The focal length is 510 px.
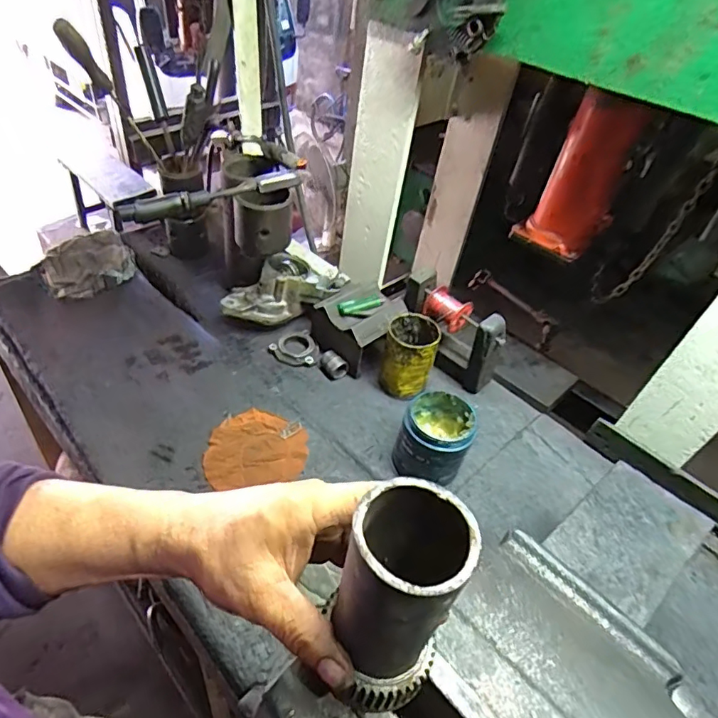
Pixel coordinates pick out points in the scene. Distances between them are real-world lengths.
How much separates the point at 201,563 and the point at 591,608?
12.59 inches

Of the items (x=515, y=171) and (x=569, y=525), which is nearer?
(x=569, y=525)

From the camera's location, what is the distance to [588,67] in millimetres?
695

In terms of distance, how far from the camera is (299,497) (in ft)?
0.89

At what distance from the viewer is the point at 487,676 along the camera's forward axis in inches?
11.48

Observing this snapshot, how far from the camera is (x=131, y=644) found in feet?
3.88

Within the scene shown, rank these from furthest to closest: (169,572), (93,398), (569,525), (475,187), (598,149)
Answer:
(475,187), (598,149), (93,398), (569,525), (169,572)

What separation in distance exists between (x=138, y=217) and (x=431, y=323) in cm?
45.5

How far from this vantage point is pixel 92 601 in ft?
3.89

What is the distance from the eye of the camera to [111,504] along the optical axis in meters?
0.29

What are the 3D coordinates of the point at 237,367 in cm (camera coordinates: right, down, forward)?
(-20.5, 1.5, 82.0)

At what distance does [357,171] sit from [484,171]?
330 mm

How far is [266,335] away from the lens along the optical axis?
34.53 inches

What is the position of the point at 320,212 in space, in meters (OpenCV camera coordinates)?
(-0.199, -0.680, 2.425)

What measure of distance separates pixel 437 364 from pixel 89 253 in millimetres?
692

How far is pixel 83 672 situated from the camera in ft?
3.70

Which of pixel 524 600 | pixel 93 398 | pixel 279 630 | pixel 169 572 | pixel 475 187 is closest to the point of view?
pixel 279 630

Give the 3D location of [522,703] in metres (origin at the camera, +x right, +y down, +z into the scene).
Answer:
(0.089, 0.193, 0.284)

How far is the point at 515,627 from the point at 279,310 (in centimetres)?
64.5

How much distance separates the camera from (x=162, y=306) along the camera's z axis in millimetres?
908

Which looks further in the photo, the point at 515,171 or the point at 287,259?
the point at 515,171

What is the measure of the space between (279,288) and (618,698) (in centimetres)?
70.0

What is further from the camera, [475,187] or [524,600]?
[475,187]
